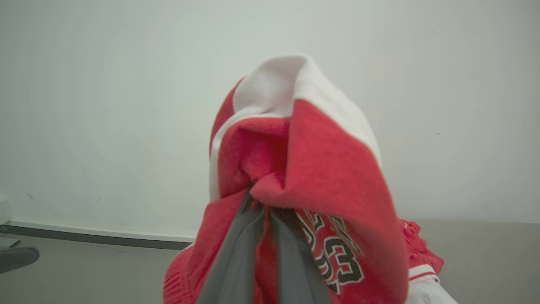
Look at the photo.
Report the depth value at the point at x=267, y=32.
22.3 inches.
What depth would a depth sensor at the camera report for the point at x=195, y=65?
23.3 inches.
How far back from the lens is the point at x=360, y=96?
24.7 inches.
How far away does the point at x=375, y=104 sit from the point where this was shot?
25.0 inches.
